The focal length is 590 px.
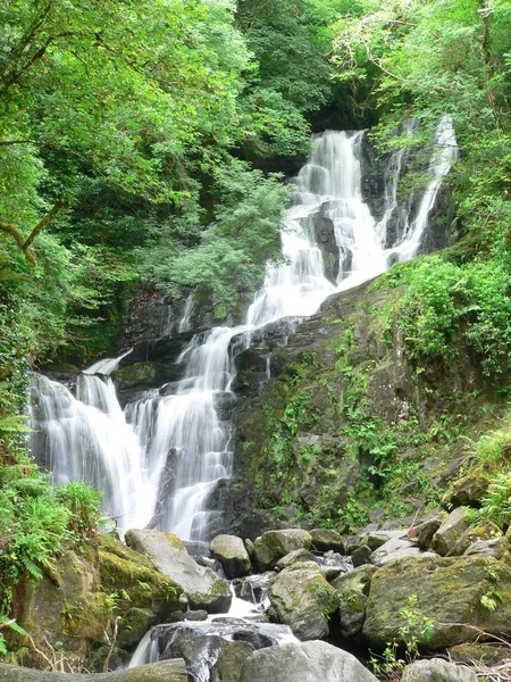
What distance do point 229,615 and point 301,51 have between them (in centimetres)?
2109

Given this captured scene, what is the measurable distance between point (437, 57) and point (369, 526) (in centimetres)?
1072

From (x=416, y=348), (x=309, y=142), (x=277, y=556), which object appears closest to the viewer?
(x=277, y=556)

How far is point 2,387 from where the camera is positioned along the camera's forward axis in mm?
7402

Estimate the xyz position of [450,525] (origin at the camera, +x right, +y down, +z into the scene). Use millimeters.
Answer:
(2415, 2288, 7328)

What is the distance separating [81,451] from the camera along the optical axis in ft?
40.1

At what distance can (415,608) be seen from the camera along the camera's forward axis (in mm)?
5961

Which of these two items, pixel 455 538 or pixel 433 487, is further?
pixel 433 487

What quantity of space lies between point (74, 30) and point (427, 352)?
824cm

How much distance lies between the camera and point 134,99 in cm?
685

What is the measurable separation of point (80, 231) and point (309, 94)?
1086 centimetres

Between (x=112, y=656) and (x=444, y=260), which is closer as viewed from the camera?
(x=112, y=656)

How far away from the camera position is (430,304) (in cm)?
1142

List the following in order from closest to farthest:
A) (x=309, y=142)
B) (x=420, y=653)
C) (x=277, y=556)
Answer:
(x=420, y=653)
(x=277, y=556)
(x=309, y=142)

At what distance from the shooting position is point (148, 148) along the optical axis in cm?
1805

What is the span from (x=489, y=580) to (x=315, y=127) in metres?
23.2

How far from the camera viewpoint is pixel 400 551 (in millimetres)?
7766

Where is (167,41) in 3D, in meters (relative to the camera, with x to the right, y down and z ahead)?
(-1.00, -3.41, 6.73)

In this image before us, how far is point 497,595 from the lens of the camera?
5.73 metres

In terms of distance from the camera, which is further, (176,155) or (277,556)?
(176,155)

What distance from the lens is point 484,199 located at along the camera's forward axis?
12.5 metres

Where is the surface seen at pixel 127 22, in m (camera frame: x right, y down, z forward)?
(-1.29, -3.21, 5.95)

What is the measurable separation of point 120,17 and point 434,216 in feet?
43.9
